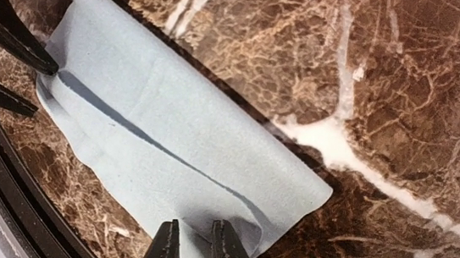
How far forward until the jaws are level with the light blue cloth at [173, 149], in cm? 2.1 cm.
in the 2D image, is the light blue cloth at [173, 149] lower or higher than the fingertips Higher.
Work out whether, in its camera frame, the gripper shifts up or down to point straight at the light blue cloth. Up.
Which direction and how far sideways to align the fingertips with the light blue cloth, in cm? Left 0.8 cm.
